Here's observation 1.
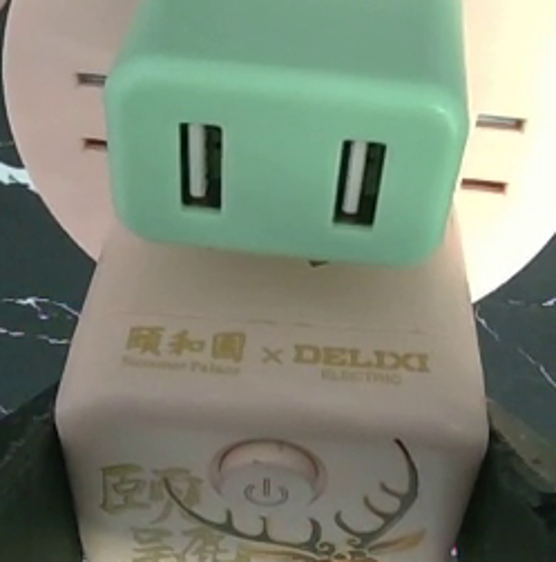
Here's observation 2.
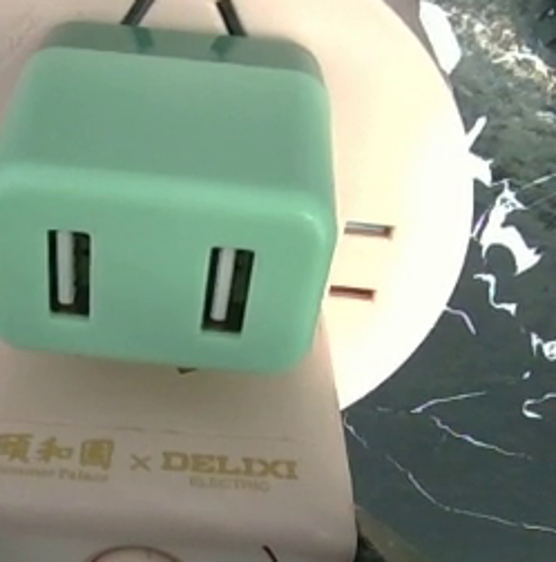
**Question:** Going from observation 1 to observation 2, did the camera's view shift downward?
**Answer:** no

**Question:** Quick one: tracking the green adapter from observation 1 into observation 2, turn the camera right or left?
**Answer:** left

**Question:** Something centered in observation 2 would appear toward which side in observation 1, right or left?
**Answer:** right

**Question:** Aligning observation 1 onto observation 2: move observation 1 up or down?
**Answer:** down

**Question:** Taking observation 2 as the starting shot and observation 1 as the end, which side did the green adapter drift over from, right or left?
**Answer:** left

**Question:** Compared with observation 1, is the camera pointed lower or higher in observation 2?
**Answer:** higher

